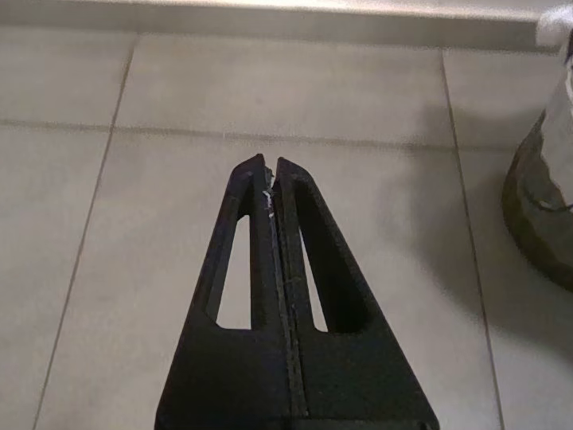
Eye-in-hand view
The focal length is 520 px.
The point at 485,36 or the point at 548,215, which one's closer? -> The point at 548,215.
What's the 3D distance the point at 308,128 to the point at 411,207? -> Approximately 0.219 meters.
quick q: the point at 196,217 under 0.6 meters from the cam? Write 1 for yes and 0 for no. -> 0
